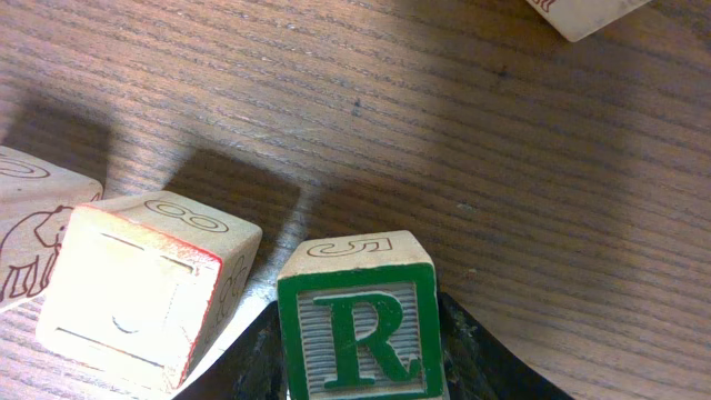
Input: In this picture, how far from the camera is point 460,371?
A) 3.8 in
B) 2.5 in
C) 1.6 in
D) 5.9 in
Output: B
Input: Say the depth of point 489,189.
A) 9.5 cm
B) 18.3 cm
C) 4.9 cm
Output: A
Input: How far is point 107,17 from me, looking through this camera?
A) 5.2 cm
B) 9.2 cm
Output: B
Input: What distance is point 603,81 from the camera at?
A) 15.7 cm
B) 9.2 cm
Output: B
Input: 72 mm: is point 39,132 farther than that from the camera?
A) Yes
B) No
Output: A
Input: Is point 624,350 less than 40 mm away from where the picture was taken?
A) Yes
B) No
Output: B
